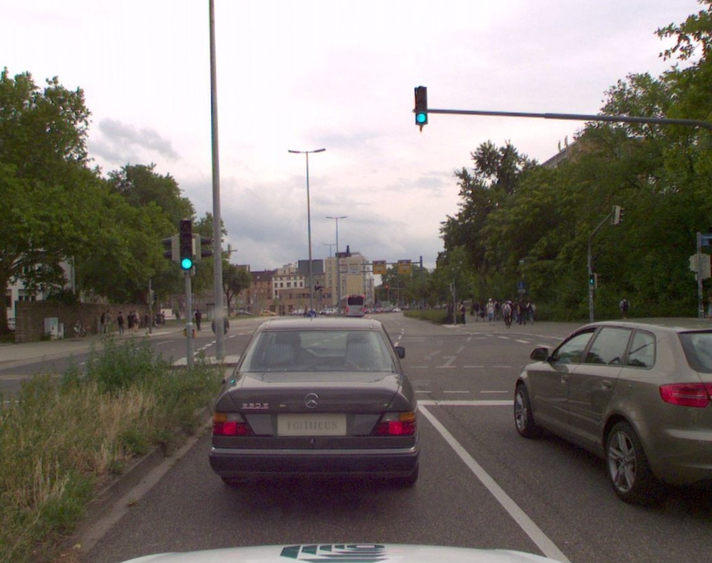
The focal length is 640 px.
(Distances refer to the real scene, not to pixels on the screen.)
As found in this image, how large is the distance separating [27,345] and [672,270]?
3731 cm

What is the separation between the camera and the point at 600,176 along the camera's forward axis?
144 feet

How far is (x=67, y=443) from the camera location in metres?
5.06

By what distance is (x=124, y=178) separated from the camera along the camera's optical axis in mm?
66236

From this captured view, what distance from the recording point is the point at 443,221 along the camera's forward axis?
72744mm

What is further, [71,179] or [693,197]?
[71,179]

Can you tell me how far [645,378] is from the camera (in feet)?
16.0

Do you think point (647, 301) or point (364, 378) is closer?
point (364, 378)

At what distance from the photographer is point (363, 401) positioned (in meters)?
4.52

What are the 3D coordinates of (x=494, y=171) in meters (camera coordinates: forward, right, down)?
(73.38, 15.45, -12.13)

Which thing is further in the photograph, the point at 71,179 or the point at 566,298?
the point at 566,298

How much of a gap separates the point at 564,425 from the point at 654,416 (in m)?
1.70

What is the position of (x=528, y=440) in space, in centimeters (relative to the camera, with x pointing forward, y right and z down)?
(727, 194, 179)

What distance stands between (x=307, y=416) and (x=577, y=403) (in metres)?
2.75

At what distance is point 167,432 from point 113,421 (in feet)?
1.79

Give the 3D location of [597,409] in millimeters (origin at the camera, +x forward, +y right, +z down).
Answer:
(5590, 2078, 1101)

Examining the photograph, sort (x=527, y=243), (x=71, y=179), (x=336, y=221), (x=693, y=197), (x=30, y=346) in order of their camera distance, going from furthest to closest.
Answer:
(x=336, y=221)
(x=527, y=243)
(x=71, y=179)
(x=693, y=197)
(x=30, y=346)

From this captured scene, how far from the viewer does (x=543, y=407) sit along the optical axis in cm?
699

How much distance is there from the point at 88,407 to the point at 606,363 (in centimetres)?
505

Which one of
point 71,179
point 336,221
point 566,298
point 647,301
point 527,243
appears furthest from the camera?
point 336,221

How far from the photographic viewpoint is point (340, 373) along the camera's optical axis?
463 centimetres

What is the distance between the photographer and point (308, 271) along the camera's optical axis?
1742 inches

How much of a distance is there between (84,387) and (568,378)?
5.42 meters
